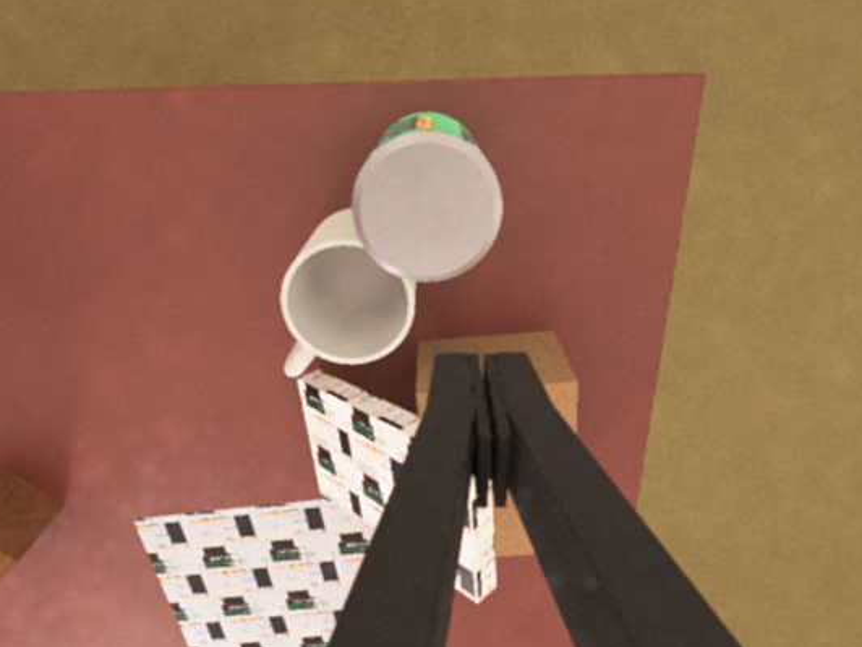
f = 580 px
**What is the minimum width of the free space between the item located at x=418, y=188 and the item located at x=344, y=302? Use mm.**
5 mm

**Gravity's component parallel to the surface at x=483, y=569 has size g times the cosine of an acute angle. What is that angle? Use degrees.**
47°

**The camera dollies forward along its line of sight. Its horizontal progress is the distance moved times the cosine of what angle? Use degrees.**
67°

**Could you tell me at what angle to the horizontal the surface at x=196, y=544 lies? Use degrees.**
0°

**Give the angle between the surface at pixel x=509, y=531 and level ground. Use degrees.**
0°

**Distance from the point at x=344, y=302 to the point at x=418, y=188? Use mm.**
162 mm

